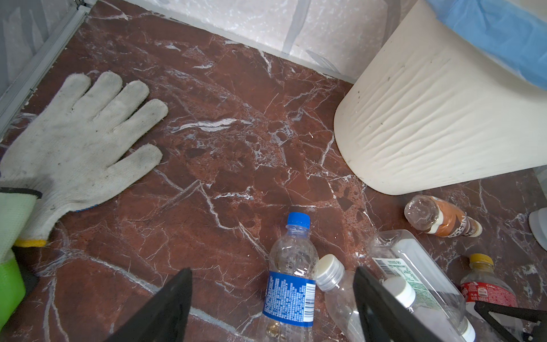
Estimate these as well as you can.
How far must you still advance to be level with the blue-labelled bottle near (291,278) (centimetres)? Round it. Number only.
8
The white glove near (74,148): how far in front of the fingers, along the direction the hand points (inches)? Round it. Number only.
6
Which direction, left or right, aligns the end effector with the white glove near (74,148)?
left
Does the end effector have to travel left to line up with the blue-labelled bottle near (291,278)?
no
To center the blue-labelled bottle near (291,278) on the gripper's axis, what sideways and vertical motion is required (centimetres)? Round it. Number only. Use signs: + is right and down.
2, 11
